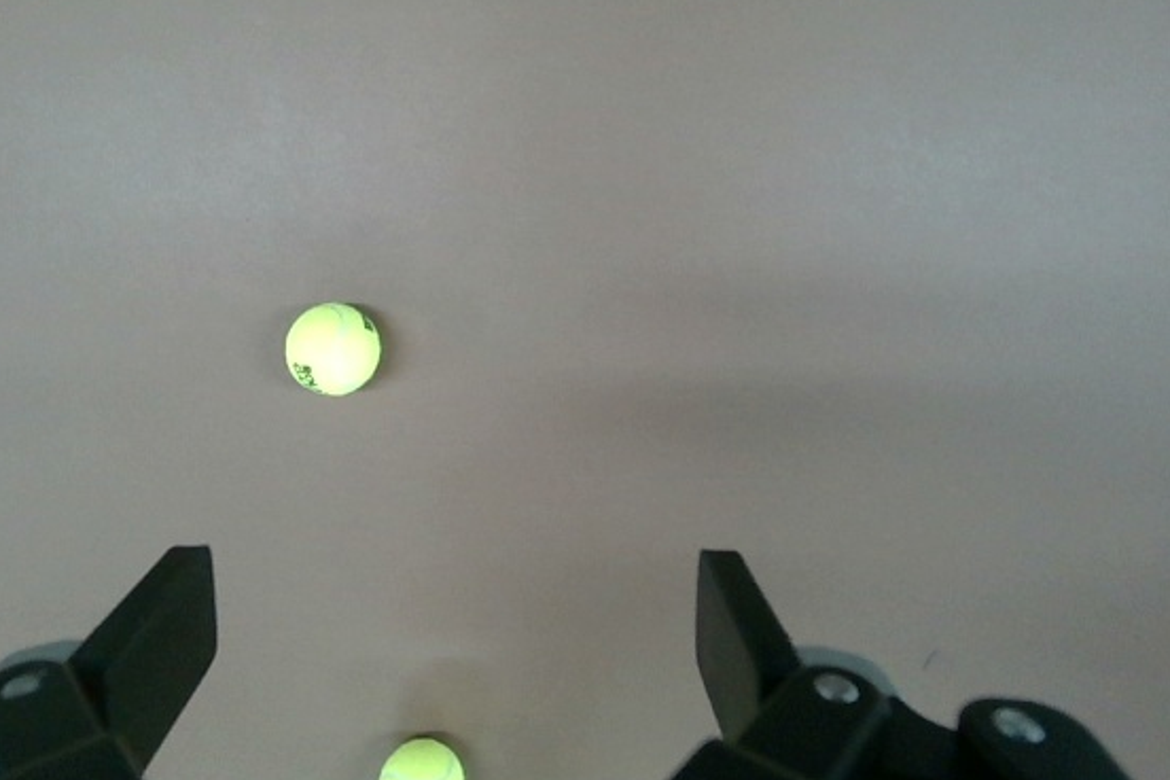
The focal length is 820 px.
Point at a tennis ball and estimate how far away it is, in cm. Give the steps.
Pixel: (333, 350)
Endpoints: (287, 349), (380, 349)
Apparent size = 380 - 287 = 93 px
Physical size ≈ 6.7 cm
Distance from the camera = focal length · physical size / apparent size = 820 · 6.7 / 93 = 59.1 cm
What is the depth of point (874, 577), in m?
0.66
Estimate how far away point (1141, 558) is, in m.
0.66
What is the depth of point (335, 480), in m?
0.65
